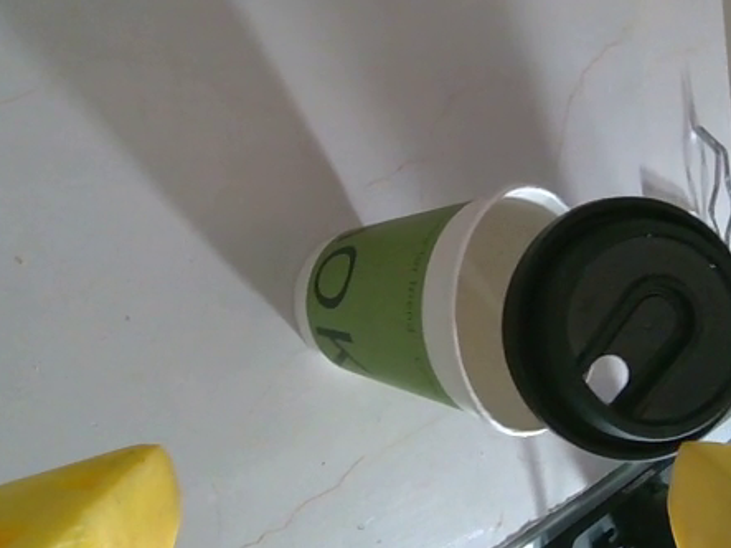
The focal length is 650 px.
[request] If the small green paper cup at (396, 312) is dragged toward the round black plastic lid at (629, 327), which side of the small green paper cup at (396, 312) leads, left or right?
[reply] Right.
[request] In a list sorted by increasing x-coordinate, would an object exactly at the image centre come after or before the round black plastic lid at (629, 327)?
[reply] Before.
